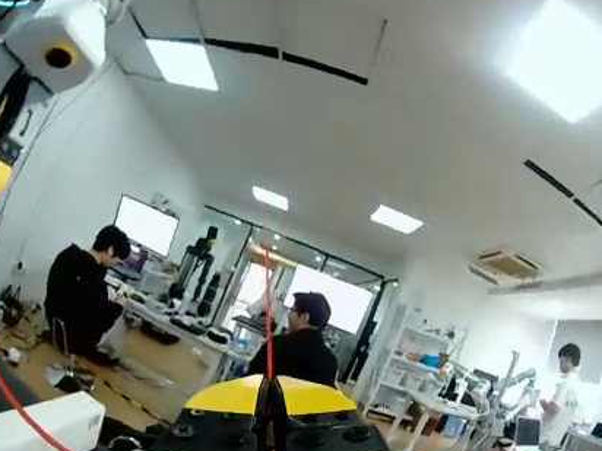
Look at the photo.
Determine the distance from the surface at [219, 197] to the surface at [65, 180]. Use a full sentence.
A string stretched from the surface at [219, 197] to the surface at [65, 180] would measure 3.51 m.

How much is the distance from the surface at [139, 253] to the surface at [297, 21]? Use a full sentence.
The real-world distance between the surface at [139, 253] and the surface at [297, 21] is approximately 2.17 m.

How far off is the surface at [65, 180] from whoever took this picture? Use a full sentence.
From the look of it, the surface at [65, 180] is 2.33 m from the camera.

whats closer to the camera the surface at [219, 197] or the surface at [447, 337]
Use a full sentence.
Of the two, the surface at [219, 197] and the surface at [447, 337], the one nearest the camera is the surface at [447, 337].

